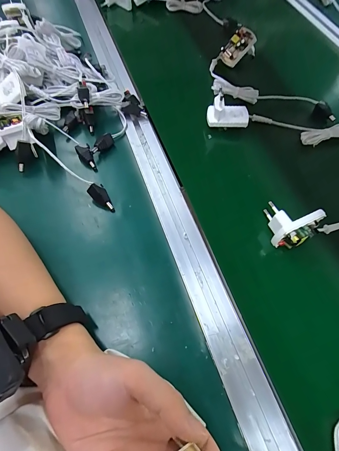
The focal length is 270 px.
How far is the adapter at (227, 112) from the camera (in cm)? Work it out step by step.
Edges: (206, 113), (248, 112)
Real size ≈ 6.1 cm
Apparent size = sqrt((248 - 206)^2 + (113 - 112)^2) = 42 px
Distance from the camera = focal length * real size / apparent size = 270 * 6.1 / 42 = 39.2 cm
